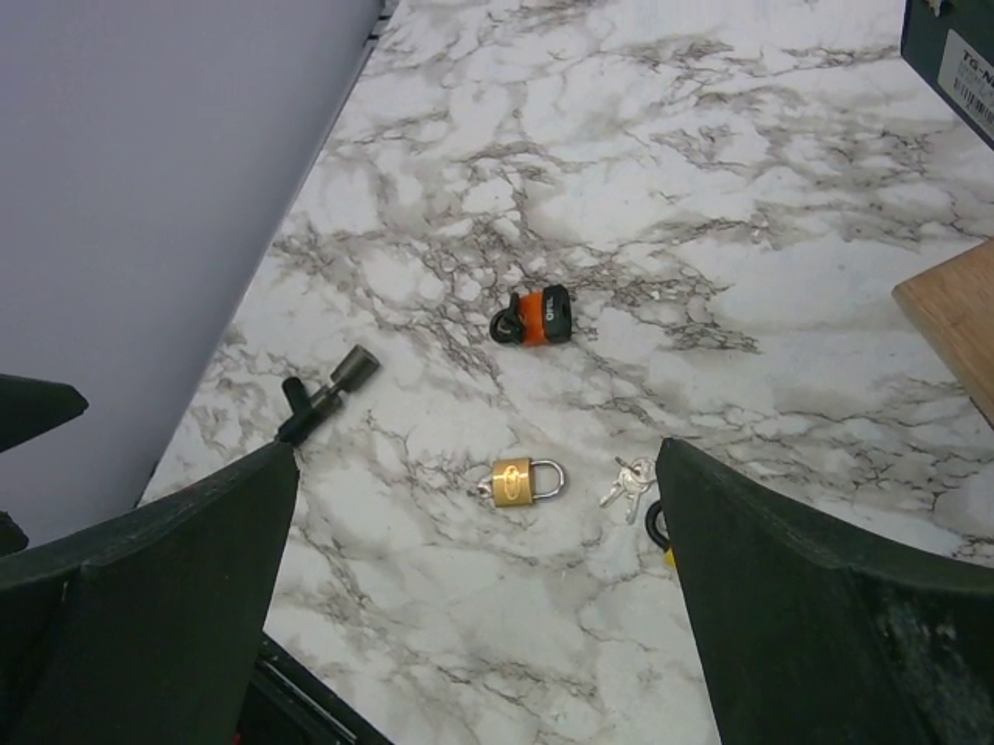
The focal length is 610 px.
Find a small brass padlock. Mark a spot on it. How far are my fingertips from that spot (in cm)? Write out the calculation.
Where the fingertips would meet: pixel (476, 456), depth ≈ 14.9 cm
Small brass padlock: pixel (508, 481), depth ≈ 47.0 cm
Forward = object depth − fingertip depth = 47.0 − 14.9 = 32.1 cm
Right of the fingertips ≈ 1.2 cm
Down from the fingertips ≈ 6.2 cm
Distance = √(forward² + right² + down²) = √(32.1² + 1.2² + 6.2²) = 32.7 cm
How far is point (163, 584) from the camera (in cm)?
9.1
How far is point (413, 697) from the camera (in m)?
0.465
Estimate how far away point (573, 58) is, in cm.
59.5
